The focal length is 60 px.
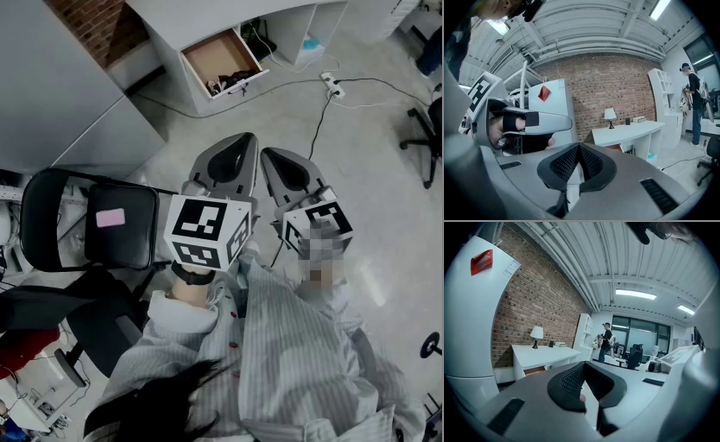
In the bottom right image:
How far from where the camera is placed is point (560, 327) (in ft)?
5.272

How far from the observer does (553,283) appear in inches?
43.39

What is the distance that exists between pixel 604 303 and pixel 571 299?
6.209 ft

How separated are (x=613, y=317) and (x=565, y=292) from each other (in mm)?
2730

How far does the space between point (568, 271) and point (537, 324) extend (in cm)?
131.7

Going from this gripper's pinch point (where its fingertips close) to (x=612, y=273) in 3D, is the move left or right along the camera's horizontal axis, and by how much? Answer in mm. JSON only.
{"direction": "right", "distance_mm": 707}

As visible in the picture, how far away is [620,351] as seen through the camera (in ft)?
9.702

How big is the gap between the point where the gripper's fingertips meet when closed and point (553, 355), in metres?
0.952

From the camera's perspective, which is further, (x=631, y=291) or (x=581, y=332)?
(x=581, y=332)

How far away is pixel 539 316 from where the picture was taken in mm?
1055

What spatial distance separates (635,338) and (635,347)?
24.63 inches

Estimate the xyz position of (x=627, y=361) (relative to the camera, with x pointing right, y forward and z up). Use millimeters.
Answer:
(1837, 2217, -1262)

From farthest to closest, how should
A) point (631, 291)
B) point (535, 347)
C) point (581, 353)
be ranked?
point (581, 353)
point (631, 291)
point (535, 347)

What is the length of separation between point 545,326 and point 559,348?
1.790ft

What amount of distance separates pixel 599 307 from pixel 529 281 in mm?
2919

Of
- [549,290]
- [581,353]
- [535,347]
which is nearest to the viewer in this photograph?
[535,347]

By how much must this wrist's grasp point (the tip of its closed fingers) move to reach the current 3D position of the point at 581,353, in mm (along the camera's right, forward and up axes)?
(-45, 1933, -679)

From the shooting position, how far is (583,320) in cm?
219.9

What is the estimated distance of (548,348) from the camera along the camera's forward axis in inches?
45.49

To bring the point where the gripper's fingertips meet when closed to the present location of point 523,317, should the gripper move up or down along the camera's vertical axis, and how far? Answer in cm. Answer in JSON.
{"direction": "up", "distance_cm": 26.4}

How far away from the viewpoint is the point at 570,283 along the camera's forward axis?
5.084 ft

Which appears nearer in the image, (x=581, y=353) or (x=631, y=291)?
(x=631, y=291)

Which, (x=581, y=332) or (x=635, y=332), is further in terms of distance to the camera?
(x=635, y=332)

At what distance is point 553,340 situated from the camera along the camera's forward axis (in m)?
1.456

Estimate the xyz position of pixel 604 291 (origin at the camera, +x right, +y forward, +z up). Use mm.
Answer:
(842, 2159, 1461)

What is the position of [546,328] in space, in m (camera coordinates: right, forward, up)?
(-0.736, 1.237, 0.040)

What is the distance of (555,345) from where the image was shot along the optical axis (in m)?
1.483
